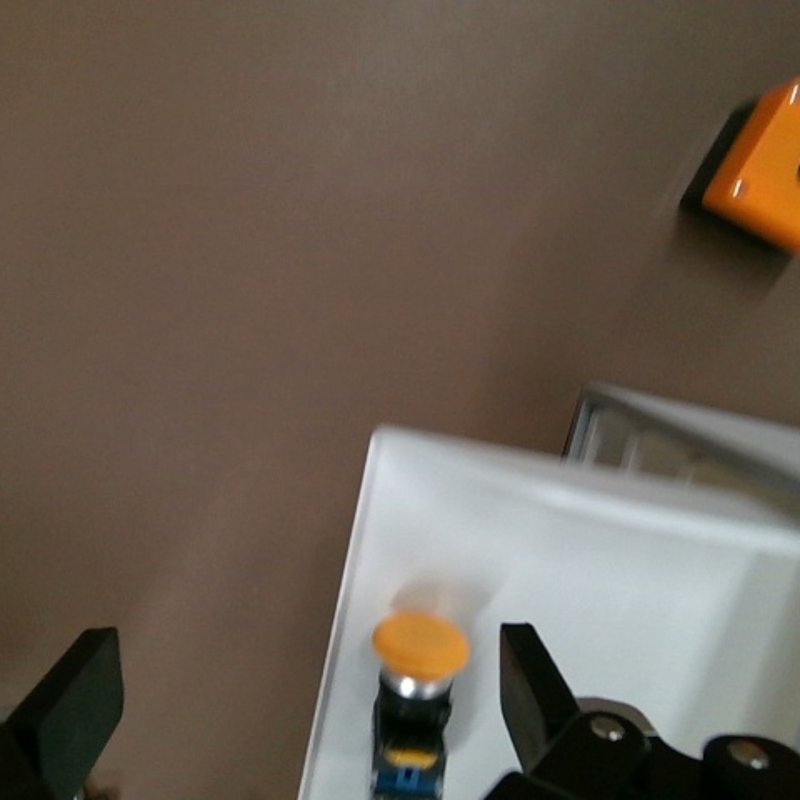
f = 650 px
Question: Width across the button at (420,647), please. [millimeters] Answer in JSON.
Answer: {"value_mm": 27}

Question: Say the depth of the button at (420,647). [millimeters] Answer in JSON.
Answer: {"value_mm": 258}

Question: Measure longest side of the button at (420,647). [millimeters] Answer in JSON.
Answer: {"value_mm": 39}

